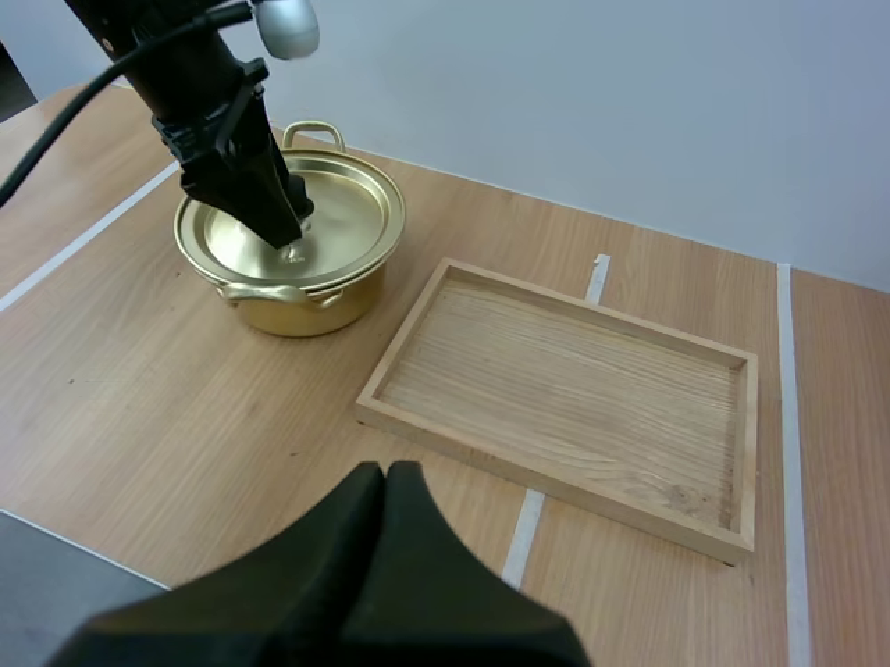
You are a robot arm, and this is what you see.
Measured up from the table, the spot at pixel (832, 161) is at 11 cm.
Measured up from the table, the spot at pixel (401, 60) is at 11 cm.
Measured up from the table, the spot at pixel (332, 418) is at 0 cm.
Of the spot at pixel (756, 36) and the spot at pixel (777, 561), the spot at pixel (756, 36) is higher.
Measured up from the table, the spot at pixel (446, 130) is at 5 cm.
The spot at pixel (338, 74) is 8 cm above the table.
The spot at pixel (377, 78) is 9 cm above the table.
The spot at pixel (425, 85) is 9 cm above the table.
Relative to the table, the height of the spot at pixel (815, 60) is 18 cm.
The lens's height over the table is 34 cm.
